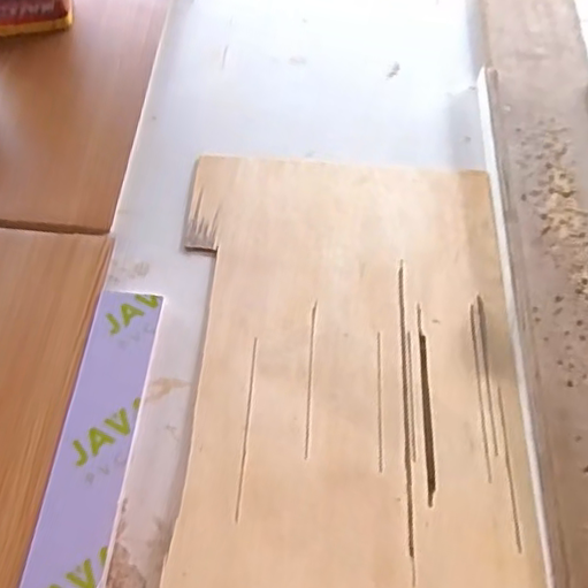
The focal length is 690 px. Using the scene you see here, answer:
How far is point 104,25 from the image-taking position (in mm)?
1203

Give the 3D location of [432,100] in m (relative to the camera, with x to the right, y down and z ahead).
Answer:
(0.213, -0.304, 1.145)

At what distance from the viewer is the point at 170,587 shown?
26.43 inches

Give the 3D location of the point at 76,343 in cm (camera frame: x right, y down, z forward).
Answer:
(-26.5, 6.0, 81.9)

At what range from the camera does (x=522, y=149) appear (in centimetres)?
107.2

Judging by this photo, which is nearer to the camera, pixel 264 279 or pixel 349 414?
pixel 349 414

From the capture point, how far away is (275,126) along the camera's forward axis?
109.6 centimetres

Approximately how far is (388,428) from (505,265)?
0.284 m

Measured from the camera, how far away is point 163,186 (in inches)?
39.06

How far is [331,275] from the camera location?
922 mm

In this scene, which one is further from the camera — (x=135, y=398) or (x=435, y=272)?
(x=435, y=272)

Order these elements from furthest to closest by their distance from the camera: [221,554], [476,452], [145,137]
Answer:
[145,137] → [476,452] → [221,554]

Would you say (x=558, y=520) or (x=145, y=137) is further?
(x=145, y=137)

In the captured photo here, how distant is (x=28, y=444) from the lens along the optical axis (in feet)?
2.424

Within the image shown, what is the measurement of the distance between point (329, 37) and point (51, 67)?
483 mm

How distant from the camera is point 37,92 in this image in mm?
1116

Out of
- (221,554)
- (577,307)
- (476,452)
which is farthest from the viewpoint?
(577,307)

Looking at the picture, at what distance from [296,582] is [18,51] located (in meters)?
0.986

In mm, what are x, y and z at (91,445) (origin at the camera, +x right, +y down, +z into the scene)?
(-224, 168, 742)

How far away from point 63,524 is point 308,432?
0.284 metres

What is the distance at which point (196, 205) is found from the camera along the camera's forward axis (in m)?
0.980

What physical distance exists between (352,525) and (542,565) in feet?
0.596

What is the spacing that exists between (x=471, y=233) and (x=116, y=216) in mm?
485
